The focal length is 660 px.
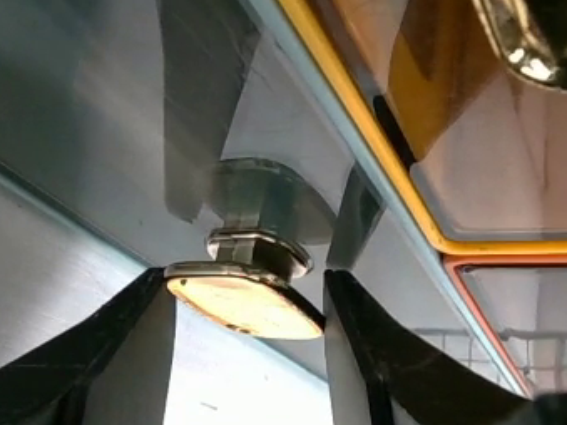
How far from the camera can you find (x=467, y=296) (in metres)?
0.144

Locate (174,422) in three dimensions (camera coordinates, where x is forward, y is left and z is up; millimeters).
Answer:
(184, 31, -59)

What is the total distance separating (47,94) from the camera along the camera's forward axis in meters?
0.101

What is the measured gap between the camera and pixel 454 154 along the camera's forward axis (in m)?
0.095

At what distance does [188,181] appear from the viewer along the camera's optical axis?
120mm

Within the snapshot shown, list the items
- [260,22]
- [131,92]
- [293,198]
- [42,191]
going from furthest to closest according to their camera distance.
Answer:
[42,191] > [293,198] > [131,92] > [260,22]

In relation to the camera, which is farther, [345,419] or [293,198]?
[293,198]

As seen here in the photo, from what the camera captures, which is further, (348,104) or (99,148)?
(99,148)

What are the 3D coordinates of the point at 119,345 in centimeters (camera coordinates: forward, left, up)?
(9.6, 2.4, -2.0)

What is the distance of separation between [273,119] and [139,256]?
8.5 cm

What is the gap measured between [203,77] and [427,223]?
0.049 meters

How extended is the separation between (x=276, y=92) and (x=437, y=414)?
45mm

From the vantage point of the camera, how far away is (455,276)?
134mm

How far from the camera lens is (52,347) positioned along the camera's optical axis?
0.096m

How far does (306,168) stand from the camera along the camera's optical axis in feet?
0.349

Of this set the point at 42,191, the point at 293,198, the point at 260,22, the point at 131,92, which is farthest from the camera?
the point at 42,191

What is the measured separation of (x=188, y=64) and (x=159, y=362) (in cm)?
6.3

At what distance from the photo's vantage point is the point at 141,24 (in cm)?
8.0

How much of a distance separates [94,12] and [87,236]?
0.087 m

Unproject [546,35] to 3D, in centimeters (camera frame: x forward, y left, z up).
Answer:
(5.5, -2.2, 1.5)

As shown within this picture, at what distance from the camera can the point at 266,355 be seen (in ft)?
0.760

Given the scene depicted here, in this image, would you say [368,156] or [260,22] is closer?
[260,22]
